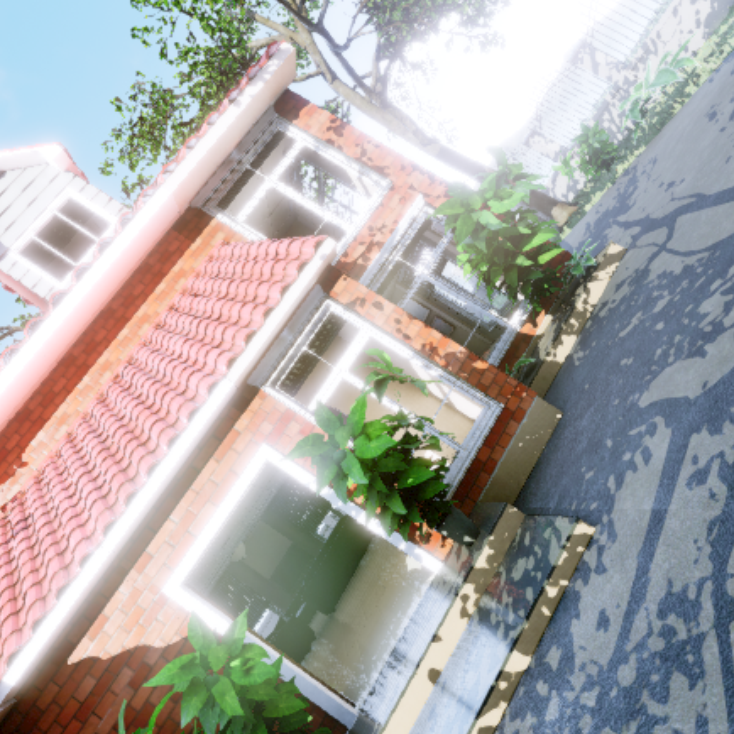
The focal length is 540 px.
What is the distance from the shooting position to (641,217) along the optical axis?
8334 mm

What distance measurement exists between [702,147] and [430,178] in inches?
152

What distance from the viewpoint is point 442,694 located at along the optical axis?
422 cm

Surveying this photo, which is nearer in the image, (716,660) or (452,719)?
(716,660)

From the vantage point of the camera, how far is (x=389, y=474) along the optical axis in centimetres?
482

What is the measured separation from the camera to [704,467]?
3.16m

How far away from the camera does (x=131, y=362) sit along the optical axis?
310 inches

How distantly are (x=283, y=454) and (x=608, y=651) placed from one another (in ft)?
11.9

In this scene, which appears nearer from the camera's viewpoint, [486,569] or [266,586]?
[486,569]

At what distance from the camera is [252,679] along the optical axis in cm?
398

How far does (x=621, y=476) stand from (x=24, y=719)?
574 cm

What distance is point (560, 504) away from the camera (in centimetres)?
471

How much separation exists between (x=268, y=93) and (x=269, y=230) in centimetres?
384

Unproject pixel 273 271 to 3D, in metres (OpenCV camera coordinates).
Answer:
(-1.13, -1.15, 6.40)

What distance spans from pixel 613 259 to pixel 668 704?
669cm

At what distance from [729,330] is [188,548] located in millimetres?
5075

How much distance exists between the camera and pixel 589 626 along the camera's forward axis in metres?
3.26

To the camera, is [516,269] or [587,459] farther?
[516,269]

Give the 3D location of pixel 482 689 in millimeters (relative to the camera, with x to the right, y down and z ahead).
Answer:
(759, 2134, 3662)

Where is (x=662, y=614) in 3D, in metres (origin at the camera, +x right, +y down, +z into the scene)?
(1.45, 1.22, 2.76)

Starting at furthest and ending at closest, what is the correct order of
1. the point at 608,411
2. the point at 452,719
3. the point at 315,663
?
the point at 315,663
the point at 608,411
the point at 452,719

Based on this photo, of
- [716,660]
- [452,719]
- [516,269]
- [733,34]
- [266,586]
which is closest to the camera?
[716,660]

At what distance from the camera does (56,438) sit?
7637 mm
